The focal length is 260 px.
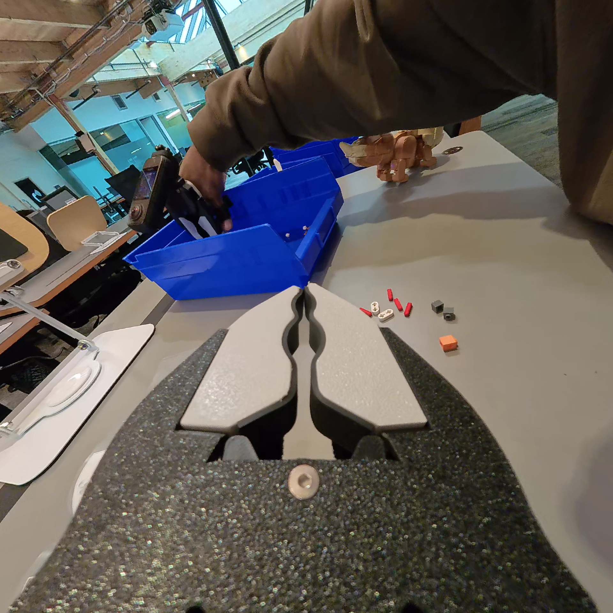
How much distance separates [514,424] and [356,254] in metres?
0.252

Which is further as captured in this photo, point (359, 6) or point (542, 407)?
point (359, 6)

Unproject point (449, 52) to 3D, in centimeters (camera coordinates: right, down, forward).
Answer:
(13.5, -23.9, 24.3)

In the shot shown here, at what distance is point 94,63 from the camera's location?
4802mm

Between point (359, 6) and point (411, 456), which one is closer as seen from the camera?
point (411, 456)

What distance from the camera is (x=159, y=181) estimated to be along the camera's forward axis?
0.367 metres

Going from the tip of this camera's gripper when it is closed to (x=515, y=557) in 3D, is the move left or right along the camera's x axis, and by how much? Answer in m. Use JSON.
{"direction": "right", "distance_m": 0.034}

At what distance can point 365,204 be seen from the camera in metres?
0.465

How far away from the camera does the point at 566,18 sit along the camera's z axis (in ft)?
0.603

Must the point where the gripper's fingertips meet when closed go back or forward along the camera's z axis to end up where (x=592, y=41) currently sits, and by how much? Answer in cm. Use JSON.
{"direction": "forward", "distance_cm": 3.7}

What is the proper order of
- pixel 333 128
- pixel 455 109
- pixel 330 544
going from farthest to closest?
pixel 333 128 > pixel 455 109 > pixel 330 544

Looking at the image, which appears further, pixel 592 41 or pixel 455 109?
pixel 455 109

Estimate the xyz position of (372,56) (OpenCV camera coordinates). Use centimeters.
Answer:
(6.8, -25.6, 26.4)

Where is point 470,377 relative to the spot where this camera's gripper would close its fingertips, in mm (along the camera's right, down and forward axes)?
(118, 60, 40)

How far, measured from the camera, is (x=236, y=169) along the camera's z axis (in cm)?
432.1

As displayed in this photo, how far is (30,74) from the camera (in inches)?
193.26

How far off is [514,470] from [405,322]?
126 mm

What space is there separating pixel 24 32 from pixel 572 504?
7.593 meters

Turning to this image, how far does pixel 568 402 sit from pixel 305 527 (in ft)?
0.629

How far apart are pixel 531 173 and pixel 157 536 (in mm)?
486

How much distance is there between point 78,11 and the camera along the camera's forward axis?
4110 millimetres

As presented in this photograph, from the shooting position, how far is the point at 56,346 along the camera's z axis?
2.723 metres

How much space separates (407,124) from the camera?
31.5 centimetres

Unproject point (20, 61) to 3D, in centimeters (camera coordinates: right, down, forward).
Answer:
(-473.8, -407.0, 426.7)

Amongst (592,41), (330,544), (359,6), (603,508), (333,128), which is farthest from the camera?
(333,128)

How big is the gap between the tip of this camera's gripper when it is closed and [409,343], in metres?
0.127

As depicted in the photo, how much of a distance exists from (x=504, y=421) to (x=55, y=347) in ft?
12.368
